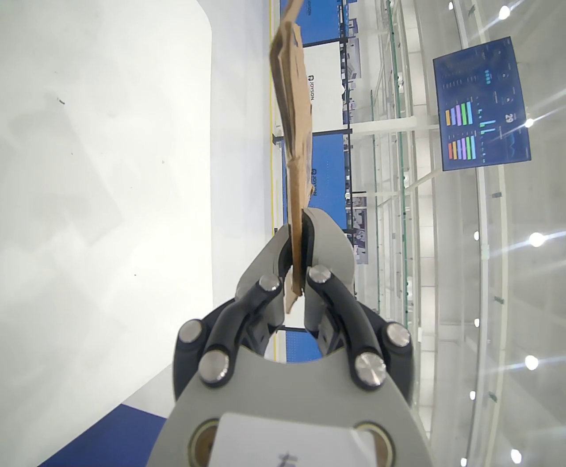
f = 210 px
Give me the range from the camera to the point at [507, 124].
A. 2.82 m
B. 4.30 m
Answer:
A.
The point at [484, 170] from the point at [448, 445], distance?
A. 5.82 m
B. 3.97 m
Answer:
A.
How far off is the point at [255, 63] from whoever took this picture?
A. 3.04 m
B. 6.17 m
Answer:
A.
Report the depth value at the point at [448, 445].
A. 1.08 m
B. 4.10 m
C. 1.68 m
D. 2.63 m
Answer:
B.
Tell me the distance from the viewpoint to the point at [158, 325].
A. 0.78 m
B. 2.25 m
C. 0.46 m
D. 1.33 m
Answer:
C.
